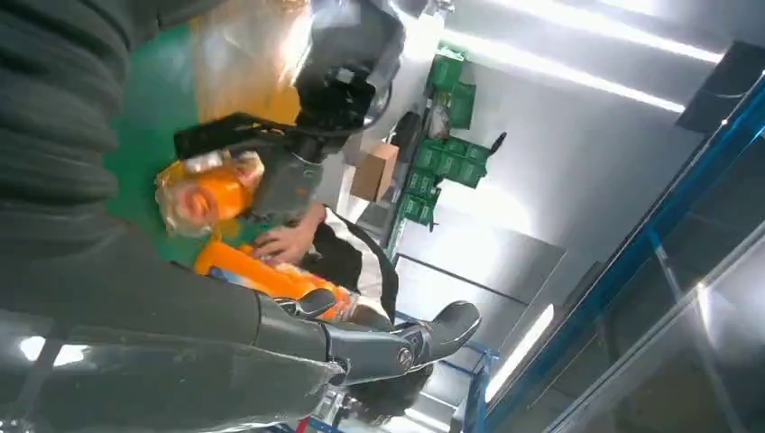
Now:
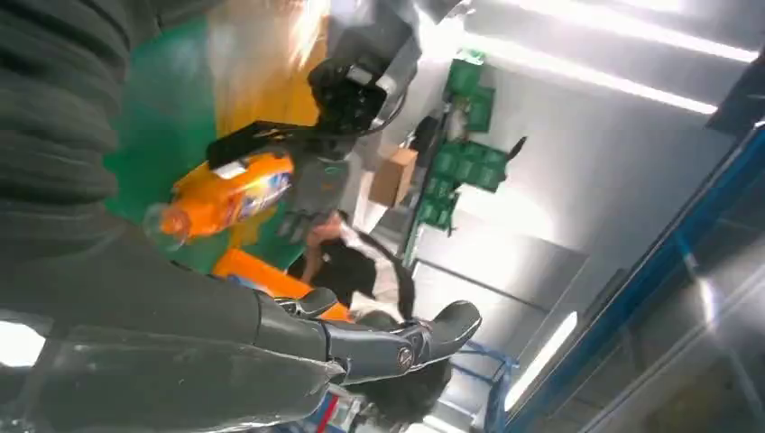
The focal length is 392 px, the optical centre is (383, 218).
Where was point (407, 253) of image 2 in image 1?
[389, 247]
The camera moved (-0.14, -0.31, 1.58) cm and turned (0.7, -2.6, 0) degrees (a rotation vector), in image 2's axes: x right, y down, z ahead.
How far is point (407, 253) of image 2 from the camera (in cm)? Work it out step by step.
Same point in image 1: (389, 247)
Lens distortion: small
With the camera's turn undone = (389, 247) rotated by (-0.7, 2.6, 0) degrees = (407, 252)
Parallax in y = 252 - 253 = -1 px, too small to triangulate
Estimated depth ≈ 384.6 cm
